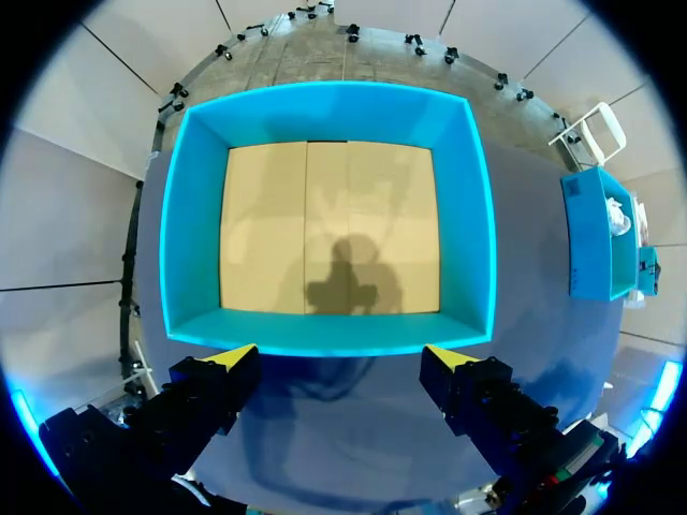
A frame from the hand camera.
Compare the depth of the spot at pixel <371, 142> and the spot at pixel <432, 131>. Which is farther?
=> the spot at pixel <371, 142>
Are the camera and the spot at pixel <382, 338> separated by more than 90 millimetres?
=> yes
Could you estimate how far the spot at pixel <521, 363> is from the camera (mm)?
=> 345 millimetres
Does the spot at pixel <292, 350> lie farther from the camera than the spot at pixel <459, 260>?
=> no
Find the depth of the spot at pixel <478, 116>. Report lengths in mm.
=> 1114 millimetres
